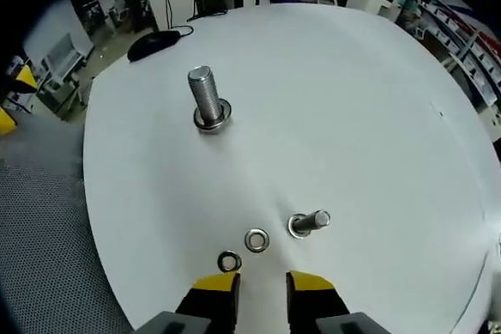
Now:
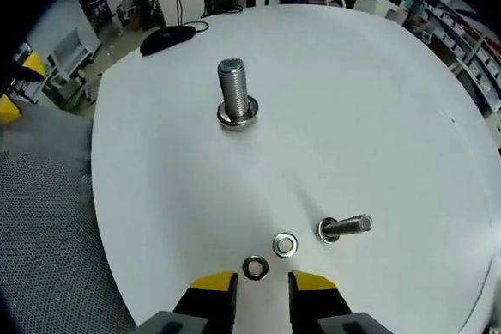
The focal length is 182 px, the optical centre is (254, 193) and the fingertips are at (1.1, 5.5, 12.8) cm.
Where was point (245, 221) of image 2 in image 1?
[220, 218]
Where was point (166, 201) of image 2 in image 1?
[152, 202]
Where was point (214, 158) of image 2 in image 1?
[191, 160]
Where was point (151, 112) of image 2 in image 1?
[136, 118]
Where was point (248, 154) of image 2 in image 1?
[223, 155]
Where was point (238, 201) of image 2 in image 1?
[214, 200]
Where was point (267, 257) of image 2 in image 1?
[240, 252]
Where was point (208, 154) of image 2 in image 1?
[185, 156]
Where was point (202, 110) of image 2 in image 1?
[181, 114]
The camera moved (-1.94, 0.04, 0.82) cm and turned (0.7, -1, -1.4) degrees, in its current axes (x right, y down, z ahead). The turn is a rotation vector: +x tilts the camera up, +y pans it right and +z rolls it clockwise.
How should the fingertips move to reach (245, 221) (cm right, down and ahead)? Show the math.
Same point in image 1: (220, 218)
Lens distortion: too large to triangulate
Depth: about 13.8 cm
Right of the camera = (x - centre x) * depth / focal length = (245 - 254) * 13.8 / 182 = -0.7 cm
Down from the camera = (y - centre y) * depth / focal length = (221 - 193) * 13.8 / 182 = 2.1 cm
From the fingertips = (right, down, depth) - fingertips = (-0.7, 2.1, 13.8) - (1.1, 5.5, 12.8) = (-1.8, -3.4, 1.0) cm
Between the fingers? no
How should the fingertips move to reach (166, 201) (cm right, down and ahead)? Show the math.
Same point in image 1: (152, 202)
Lens distortion: too large to triangulate
Depth: about 14.4 cm
Right of the camera: about -7.6 cm
Down from the camera: about 0.7 cm
From the fingertips = (right, down, depth) - fingertips = (-7.6, 0.7, 14.4) - (1.1, 5.5, 12.8) = (-8.7, -4.8, 1.6) cm
Between the fingers? no
